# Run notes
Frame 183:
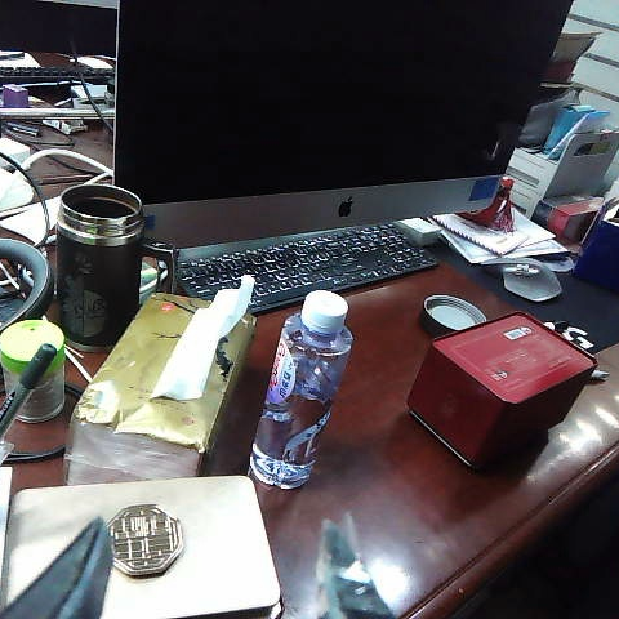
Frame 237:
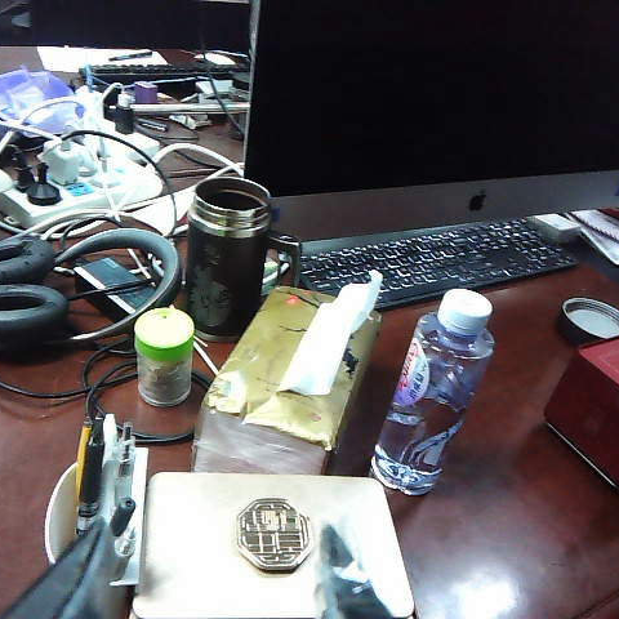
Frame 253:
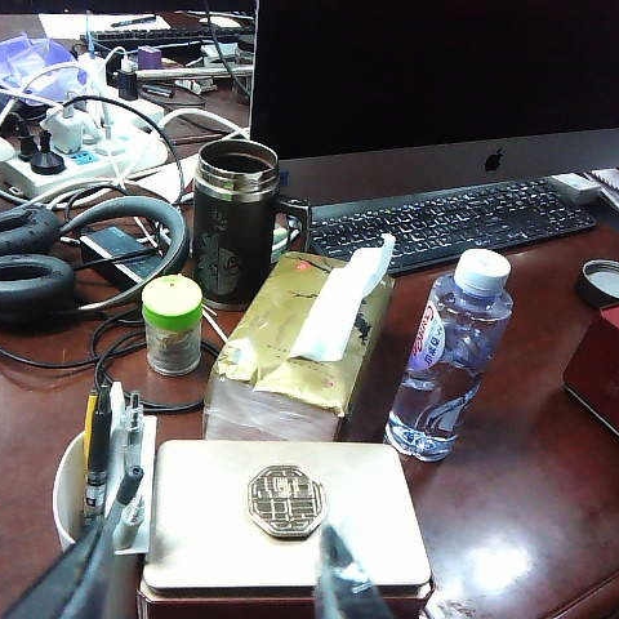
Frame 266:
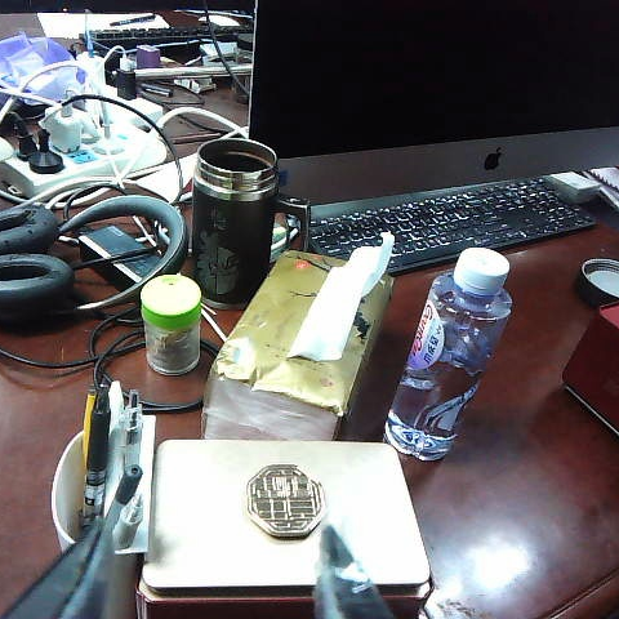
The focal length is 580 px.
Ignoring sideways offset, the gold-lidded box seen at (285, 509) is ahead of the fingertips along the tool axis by 156 millimeters.
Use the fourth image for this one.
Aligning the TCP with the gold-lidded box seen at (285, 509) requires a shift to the right.
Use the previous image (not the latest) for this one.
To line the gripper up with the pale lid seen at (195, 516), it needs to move 33 millimeters to the left.
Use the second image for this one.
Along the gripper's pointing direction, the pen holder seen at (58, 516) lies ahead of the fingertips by 154 millimeters.
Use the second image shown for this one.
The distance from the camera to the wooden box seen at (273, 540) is 333 millimeters.
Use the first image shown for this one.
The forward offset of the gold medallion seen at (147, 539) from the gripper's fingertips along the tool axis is 156 millimeters.
